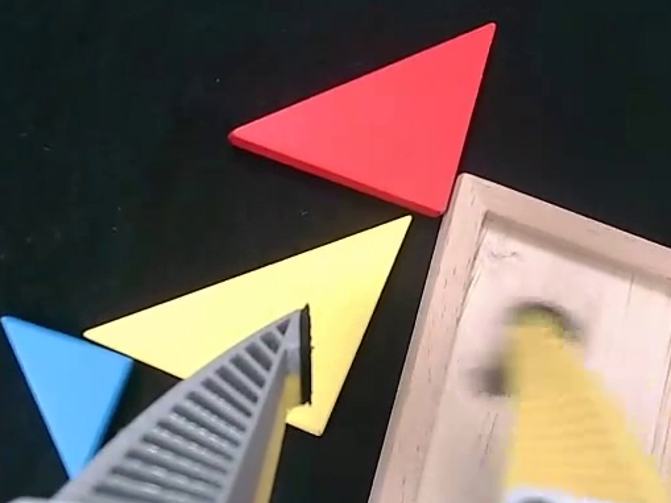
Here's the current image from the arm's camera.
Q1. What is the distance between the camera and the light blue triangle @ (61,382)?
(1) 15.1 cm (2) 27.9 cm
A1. (1) 15.1 cm

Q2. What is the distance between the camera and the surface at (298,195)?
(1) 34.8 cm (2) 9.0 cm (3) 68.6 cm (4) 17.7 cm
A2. (4) 17.7 cm

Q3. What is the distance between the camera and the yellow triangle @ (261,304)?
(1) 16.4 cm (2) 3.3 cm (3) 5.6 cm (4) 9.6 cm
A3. (1) 16.4 cm

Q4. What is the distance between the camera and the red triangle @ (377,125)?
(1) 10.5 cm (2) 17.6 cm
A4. (2) 17.6 cm

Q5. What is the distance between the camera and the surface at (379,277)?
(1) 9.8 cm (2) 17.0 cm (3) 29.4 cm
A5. (2) 17.0 cm

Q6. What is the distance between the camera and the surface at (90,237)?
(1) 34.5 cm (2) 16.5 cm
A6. (2) 16.5 cm

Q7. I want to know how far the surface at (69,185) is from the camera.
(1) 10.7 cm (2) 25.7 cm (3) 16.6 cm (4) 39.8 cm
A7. (3) 16.6 cm

